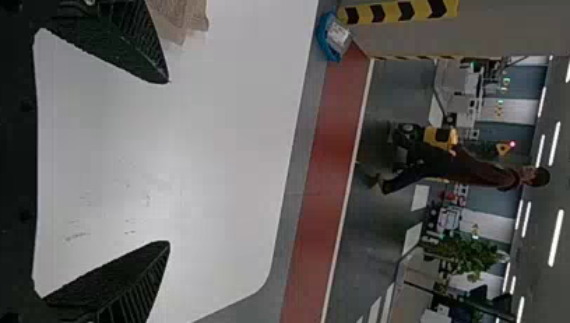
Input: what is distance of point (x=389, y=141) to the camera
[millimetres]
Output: Depth: 3921 mm.
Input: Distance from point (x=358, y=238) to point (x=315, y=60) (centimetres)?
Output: Just about 218.0 cm.
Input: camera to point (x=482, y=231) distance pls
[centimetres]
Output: 1192.1 cm, roughly.
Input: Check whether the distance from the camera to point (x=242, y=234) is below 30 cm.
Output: no
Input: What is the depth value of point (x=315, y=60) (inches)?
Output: The camera is 81.7 in from point (x=315, y=60).
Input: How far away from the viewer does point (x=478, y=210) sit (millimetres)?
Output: Somewhere near 12049 mm.
